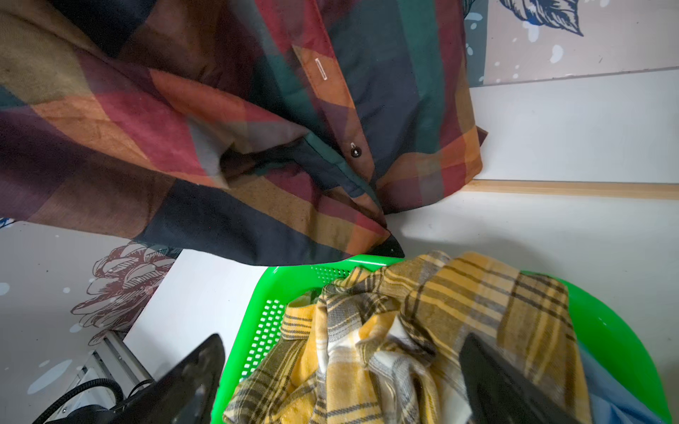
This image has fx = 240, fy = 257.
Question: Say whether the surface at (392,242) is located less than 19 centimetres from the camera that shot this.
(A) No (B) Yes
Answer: (A)

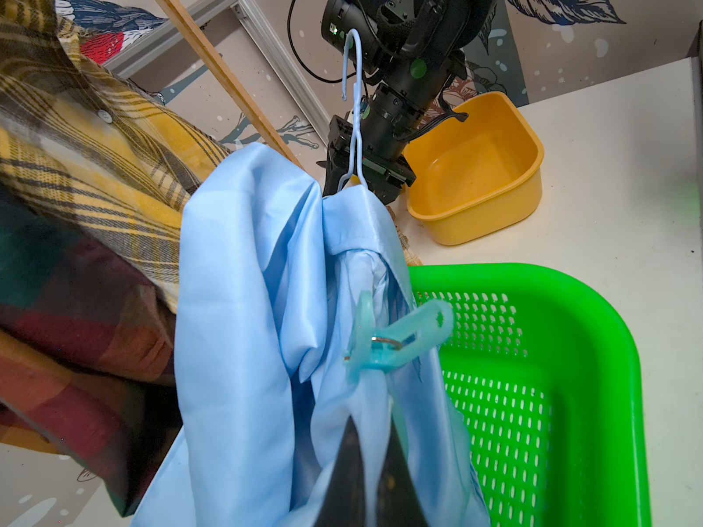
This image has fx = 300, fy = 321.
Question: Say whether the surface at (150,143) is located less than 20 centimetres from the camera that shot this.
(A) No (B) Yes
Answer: (A)

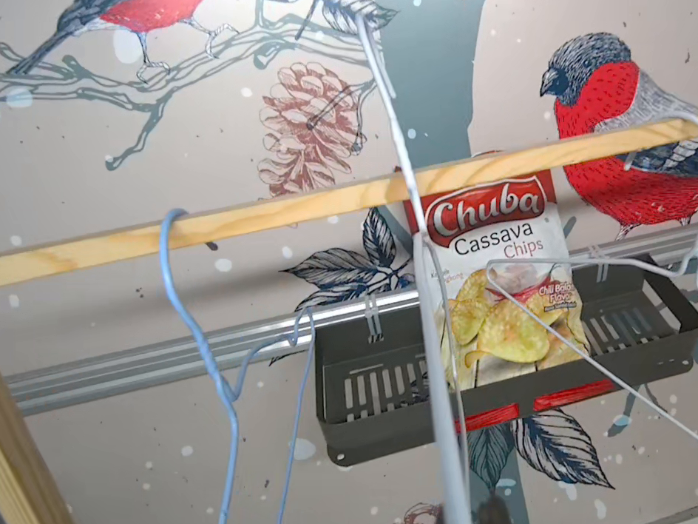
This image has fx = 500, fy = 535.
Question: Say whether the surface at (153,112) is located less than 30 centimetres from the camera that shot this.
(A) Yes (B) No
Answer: (B)

